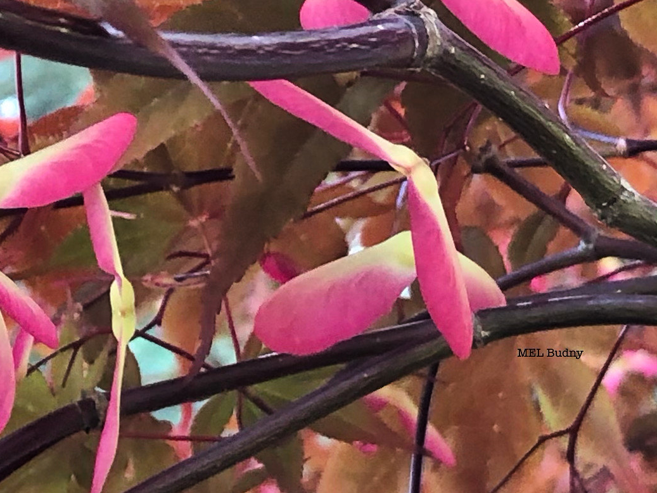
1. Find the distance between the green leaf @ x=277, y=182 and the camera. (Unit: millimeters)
117 mm
